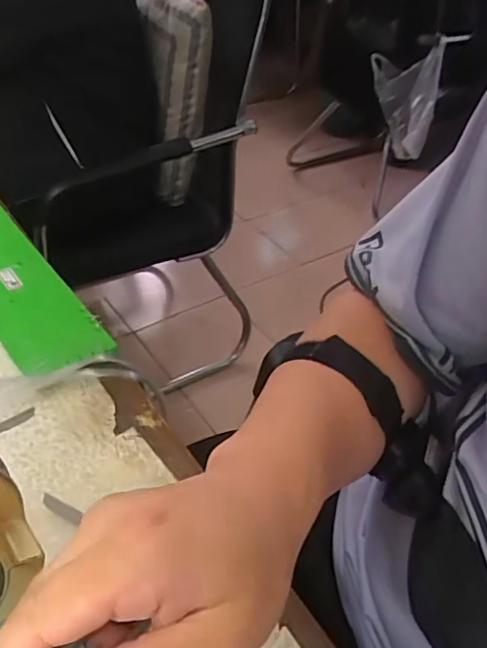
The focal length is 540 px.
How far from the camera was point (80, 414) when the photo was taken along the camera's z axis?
43.0 centimetres

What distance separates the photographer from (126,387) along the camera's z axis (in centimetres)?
45.2

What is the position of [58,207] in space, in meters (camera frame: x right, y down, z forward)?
(-0.291, -0.182, 0.852)

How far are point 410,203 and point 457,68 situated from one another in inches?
58.66

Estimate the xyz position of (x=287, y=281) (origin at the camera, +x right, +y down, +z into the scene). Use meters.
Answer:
(0.137, -0.129, 1.709)

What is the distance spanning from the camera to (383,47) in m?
1.64

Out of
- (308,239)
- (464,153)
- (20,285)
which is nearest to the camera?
(464,153)

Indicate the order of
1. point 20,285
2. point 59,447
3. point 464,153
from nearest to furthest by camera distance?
point 464,153, point 59,447, point 20,285

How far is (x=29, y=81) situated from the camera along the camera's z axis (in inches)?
34.99

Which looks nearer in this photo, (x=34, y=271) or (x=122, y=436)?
(x=122, y=436)

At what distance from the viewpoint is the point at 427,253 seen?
0.34 meters

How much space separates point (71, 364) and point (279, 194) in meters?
1.71

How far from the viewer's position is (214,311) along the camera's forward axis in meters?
1.52

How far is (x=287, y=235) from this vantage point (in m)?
1.91

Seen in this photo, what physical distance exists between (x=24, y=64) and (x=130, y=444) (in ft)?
2.33

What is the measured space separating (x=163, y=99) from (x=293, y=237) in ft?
3.16

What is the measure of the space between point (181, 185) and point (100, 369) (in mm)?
716

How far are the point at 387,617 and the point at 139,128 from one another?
97.5 centimetres

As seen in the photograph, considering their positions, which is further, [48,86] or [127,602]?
[48,86]

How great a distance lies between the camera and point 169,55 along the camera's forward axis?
972 mm

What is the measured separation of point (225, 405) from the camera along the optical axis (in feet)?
4.27

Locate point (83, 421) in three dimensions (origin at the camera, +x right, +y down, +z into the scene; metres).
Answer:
(-0.128, 0.078, 0.426)
